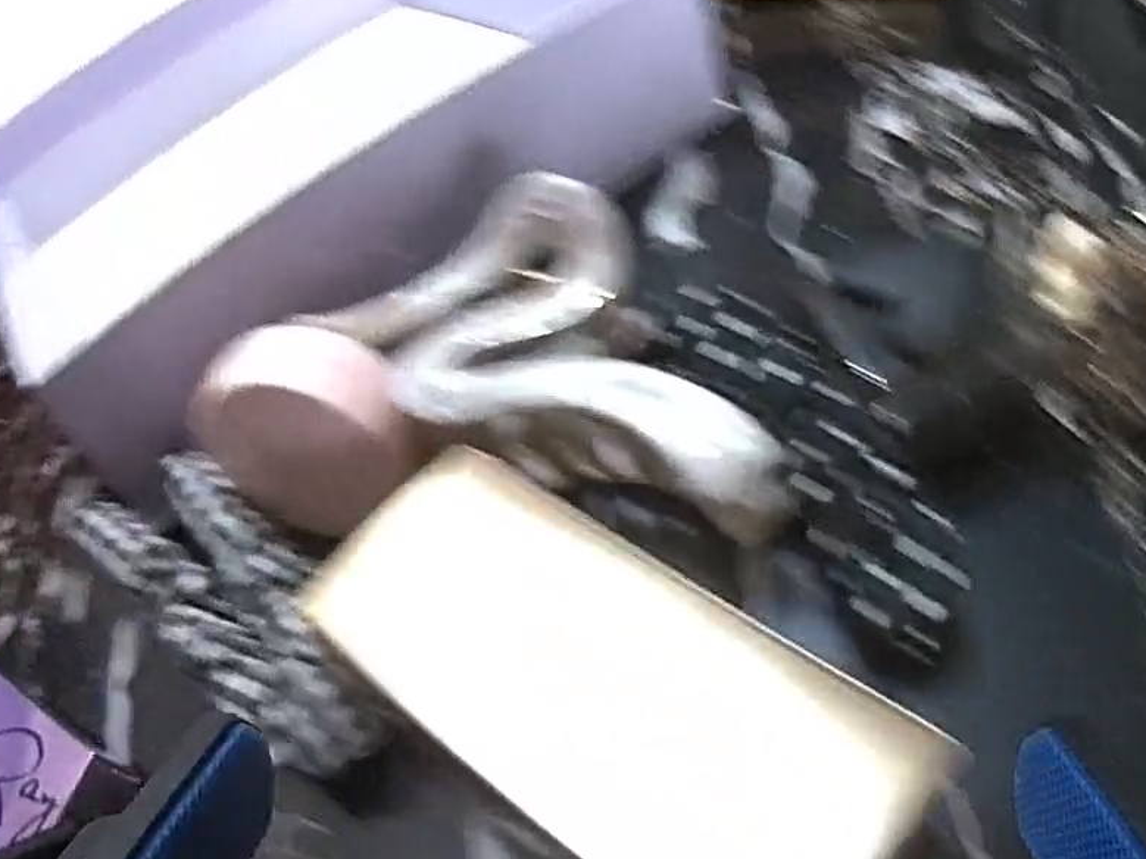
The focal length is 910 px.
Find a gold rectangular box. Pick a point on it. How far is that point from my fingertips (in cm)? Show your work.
Where the fingertips would meet: at (653, 703), depth ≈ 12.9 cm
Gold rectangular box: at (740, 786), depth ≈ 11.6 cm
Ahead = object depth − fingertip depth = 11.6 − 12.9 = -1.3 cm
Right of the fingertips ≈ 1.2 cm
Down from the fingertips ≈ 0.8 cm
Straight-line distance = √(ahead² + right² + down²) = √((-1.3)² + 1.2² + 0.8²) = 1.9 cm
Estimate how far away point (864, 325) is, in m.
0.175
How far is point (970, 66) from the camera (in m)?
0.284
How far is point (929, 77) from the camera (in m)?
0.283
